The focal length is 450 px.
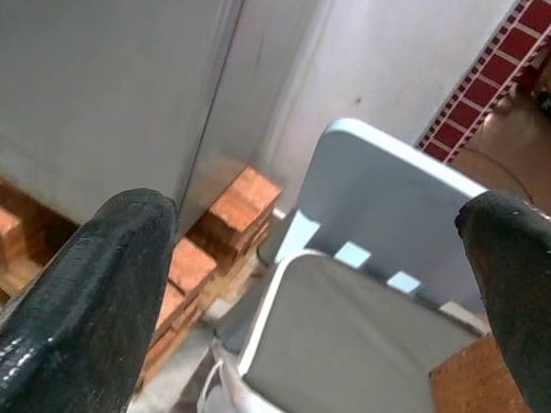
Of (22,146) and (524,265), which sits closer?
(524,265)

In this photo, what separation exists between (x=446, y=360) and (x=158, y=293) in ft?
1.832

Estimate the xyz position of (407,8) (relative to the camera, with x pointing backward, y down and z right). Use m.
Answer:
(-0.788, -0.369, 0.248)

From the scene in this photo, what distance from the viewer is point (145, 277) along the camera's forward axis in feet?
0.269

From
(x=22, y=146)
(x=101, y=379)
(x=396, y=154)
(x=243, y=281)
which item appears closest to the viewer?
(x=101, y=379)

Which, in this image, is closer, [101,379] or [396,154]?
[101,379]

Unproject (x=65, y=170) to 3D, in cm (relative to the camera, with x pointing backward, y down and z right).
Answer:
(-74.5, -6.0, -35.4)

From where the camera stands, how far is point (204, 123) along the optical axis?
630mm

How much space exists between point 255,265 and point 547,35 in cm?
79.6

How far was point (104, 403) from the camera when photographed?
70mm

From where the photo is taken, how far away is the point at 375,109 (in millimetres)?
913

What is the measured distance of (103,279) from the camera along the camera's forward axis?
65 millimetres

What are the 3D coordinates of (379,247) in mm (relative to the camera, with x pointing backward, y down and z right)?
(-650, 61, 155)

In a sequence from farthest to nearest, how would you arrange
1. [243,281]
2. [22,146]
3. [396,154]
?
[243,281] > [22,146] > [396,154]

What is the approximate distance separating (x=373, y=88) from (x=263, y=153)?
0.329 metres

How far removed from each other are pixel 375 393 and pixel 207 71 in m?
0.456

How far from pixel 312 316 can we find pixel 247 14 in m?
0.406

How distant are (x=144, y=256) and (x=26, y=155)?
801mm

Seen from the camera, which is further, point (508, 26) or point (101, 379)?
point (508, 26)

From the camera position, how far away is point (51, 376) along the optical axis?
0.056 m

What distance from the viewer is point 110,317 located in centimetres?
6.7

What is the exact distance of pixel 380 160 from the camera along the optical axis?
55.1 centimetres

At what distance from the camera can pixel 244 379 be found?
512mm
